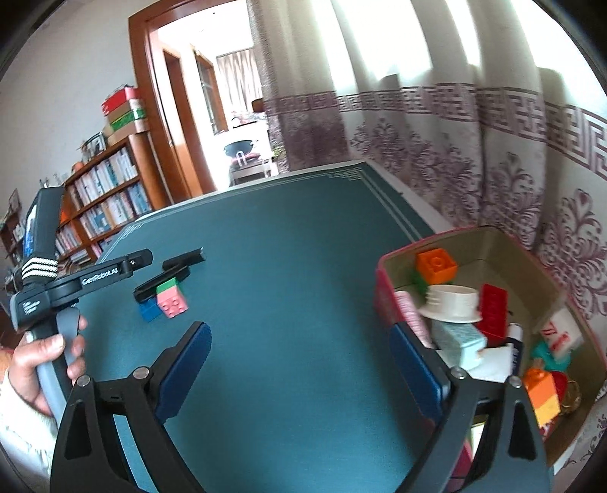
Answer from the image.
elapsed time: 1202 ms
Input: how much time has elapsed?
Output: 1202 ms have elapsed.
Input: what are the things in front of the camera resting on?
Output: a dark green tabletop
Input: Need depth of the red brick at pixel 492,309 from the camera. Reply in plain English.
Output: 166 millimeters from the camera.
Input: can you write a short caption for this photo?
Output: a hand holds a gripper over some toy bricks on a table, with a box of odds and ends off to the right.
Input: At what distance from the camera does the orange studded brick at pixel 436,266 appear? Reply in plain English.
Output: Its depth is about 202 millimeters.
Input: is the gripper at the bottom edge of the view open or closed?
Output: wide open
